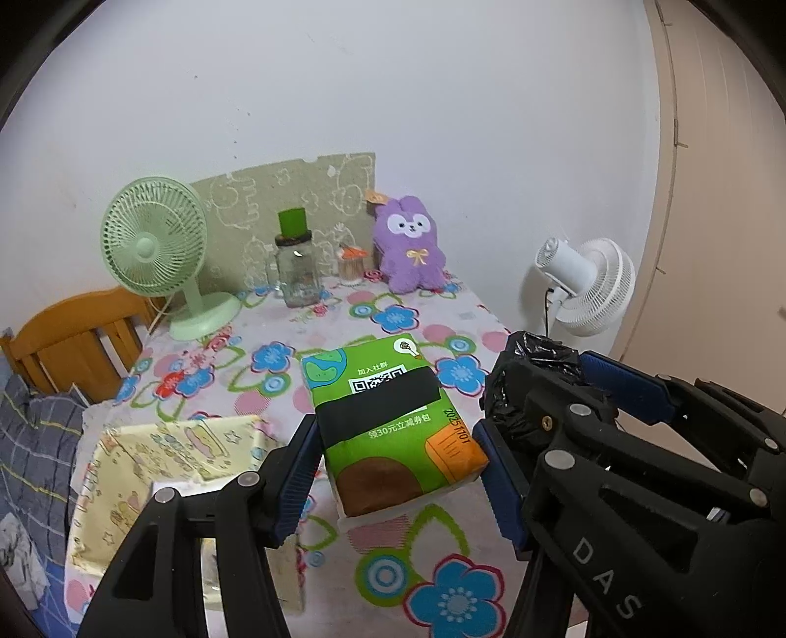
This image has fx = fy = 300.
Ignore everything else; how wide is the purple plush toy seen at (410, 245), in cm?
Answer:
12.4 cm
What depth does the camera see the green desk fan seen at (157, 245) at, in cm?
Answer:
34.5 cm
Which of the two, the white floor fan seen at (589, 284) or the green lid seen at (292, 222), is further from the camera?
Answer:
the white floor fan
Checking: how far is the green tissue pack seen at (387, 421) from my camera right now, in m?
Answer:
0.104 m
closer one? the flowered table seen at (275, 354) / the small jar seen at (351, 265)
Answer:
the flowered table
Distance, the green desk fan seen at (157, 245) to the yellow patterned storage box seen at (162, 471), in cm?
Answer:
33.7 cm
